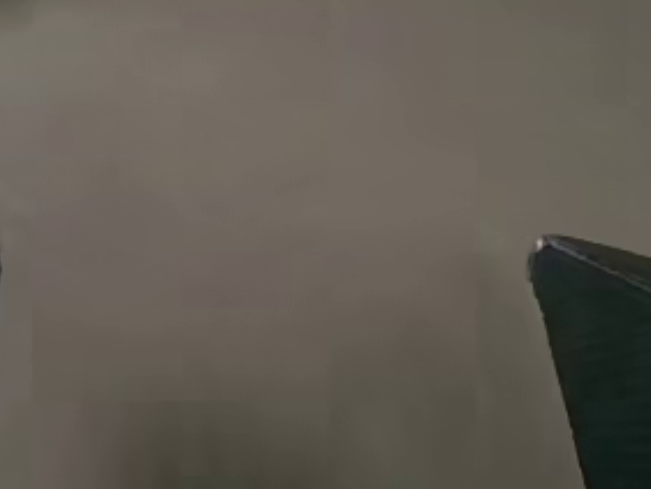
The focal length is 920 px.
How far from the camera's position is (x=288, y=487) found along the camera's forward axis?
0.104 metres

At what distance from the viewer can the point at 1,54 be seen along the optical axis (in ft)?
0.492

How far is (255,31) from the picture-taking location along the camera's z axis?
15.7 cm

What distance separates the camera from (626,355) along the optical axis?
0.087 meters

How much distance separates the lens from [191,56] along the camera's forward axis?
15.3 cm

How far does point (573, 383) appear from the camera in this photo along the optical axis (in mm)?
98

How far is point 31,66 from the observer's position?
149 mm
